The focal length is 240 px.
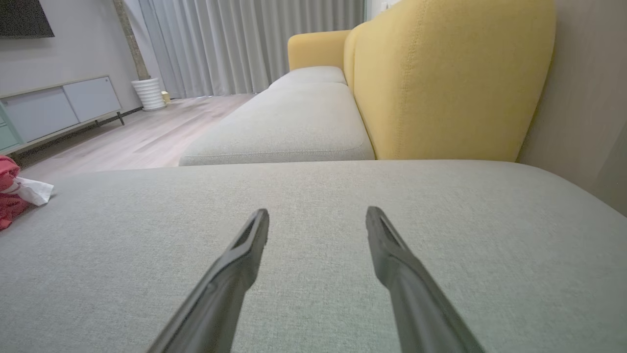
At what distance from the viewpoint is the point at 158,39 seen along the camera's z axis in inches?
132.75

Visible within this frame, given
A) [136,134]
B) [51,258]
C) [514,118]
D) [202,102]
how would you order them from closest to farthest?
[51,258]
[514,118]
[136,134]
[202,102]

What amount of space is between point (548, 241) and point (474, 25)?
39.7 centimetres

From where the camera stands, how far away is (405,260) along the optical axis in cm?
7.8

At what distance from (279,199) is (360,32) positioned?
130.1 centimetres

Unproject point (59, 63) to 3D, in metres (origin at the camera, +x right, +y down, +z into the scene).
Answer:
(-2.406, -1.257, 2.132)

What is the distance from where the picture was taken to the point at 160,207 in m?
0.346

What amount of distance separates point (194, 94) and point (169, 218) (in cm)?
417.5

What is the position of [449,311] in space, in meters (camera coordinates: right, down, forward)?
(0.035, 0.030, 0.062)

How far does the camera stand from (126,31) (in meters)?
2.743

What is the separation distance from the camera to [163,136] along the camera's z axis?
2025mm

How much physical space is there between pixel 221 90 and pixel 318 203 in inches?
158.74

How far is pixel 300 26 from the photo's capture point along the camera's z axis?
3243mm

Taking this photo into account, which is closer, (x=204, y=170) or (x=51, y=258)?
(x=51, y=258)

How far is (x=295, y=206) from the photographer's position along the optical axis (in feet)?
1.051

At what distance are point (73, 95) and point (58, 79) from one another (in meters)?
0.415

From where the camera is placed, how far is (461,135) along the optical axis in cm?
51.7

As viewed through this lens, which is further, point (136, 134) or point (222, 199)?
point (136, 134)

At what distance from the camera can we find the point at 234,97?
345.4 cm

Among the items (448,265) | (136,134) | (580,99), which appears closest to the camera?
(448,265)

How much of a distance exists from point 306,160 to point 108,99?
2.760 meters

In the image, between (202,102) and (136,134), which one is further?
(202,102)

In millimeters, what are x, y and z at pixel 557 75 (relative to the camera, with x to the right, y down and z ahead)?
(472, -234, 439)
